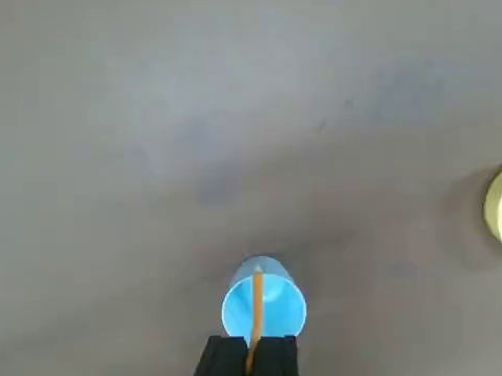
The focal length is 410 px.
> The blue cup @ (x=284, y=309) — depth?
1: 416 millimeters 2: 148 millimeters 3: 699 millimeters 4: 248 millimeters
1
